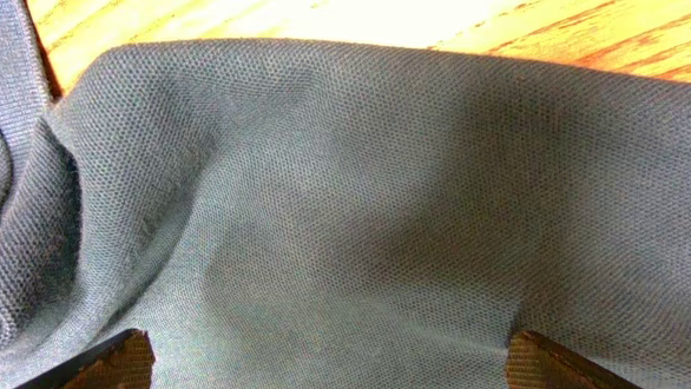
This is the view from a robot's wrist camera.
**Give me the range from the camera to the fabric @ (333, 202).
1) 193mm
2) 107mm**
2) 107mm

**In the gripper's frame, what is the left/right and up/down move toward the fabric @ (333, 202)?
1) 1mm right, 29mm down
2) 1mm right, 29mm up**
2) 1mm right, 29mm up

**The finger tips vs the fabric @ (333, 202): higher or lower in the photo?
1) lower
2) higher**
1) lower

